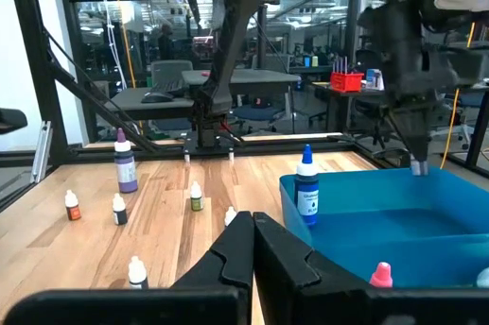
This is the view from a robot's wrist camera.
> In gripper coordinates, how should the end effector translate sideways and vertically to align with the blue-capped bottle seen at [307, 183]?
4.3 inches to the right, 4.3 inches down
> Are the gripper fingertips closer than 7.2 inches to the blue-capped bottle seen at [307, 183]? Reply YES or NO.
NO
